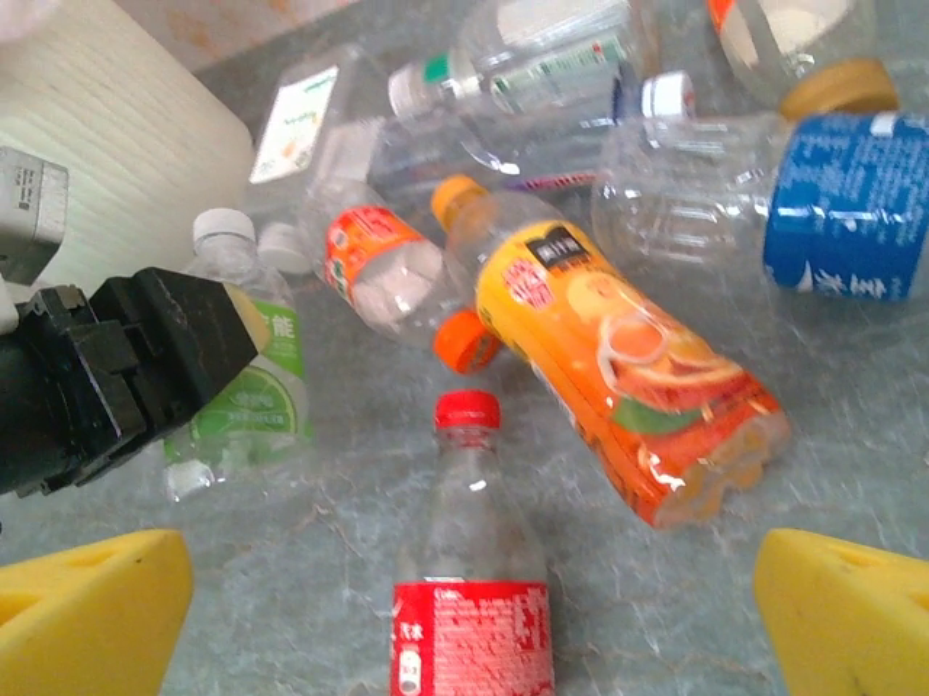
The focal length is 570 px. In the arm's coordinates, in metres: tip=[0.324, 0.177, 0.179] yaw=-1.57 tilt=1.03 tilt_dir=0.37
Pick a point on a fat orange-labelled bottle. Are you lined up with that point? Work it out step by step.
Fat orange-labelled bottle: at (624, 363)
Going straight down, the gripper lands at: (690, 599)
Error right in the picture ≈ 0.004 m
Error up in the picture ≈ 0.074 m
Picture right, in the arm's axes = (cos(yaw), sin(yaw)) = (cos(-1.57), sin(-1.57)) = (0.001, -1.000)
Picture up, in the arm's axes = (-sin(yaw), cos(yaw)) = (1.000, 0.001)
Move = error right · picture right + error up · picture up = 0.004 · (0.001, -1.000) + 0.074 · (1.000, 0.001) = (0.074, -0.004) m
Goal = tip + move = (0.324, 0.177) + (0.074, -0.004) = (0.398, 0.173) m
Length of the move = √(0.074² + (-0.004)²) = 0.074 m
Lined up (within 0.02 m)? 0.074 ≥ 0.02, so no
